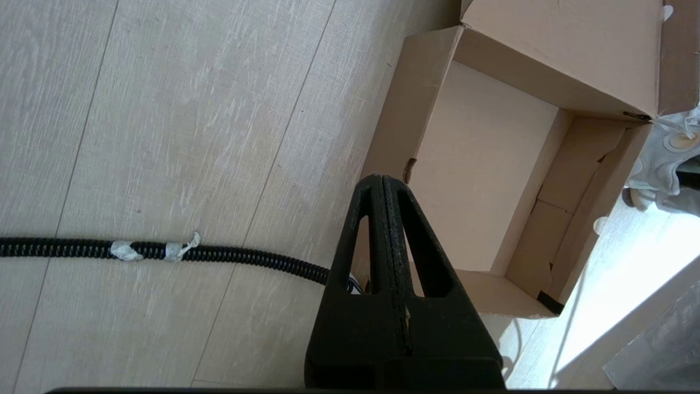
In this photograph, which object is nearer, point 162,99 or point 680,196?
point 162,99

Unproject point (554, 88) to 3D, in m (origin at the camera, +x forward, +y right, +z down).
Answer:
(0.477, 0.271, -0.143)

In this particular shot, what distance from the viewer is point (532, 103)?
21.34 inches

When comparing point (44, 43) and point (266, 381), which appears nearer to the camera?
point (44, 43)

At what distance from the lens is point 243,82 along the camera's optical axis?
425 mm

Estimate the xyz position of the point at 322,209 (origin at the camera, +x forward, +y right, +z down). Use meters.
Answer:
(0.499, -0.037, 0.018)

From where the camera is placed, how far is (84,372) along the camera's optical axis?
45.9 cm

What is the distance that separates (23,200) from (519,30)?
564 mm

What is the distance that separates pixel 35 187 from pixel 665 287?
1186 mm

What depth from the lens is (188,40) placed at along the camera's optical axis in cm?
39.7

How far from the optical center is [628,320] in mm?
820

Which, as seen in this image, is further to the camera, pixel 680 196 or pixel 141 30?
pixel 680 196

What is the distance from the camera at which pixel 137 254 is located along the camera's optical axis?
16.61 inches

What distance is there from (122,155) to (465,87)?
43.9 centimetres

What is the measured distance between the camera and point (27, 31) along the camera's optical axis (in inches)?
14.00

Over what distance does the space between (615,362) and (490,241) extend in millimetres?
587

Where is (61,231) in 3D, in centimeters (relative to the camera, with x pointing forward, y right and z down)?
(40.9, -33.1, 4.0)

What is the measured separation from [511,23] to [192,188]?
404 mm

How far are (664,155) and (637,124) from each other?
100 millimetres

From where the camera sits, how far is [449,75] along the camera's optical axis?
1.589 ft

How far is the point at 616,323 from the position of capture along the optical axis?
810mm
